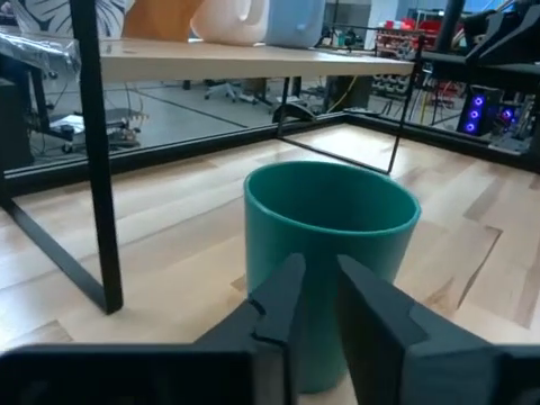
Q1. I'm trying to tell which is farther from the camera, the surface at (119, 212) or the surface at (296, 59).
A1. surface at (119, 212)

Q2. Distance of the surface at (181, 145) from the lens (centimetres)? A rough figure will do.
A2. 48

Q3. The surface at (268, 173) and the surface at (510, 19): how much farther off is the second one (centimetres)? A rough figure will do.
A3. 22

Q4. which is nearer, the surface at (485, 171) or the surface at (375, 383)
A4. surface at (375, 383)

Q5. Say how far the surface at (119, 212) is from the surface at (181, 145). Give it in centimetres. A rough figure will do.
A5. 17

